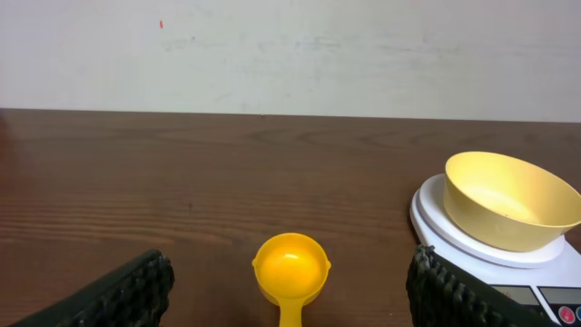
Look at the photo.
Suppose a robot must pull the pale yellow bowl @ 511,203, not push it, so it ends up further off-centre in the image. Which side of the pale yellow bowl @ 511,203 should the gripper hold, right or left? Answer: Right
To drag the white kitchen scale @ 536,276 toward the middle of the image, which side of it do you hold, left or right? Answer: Left
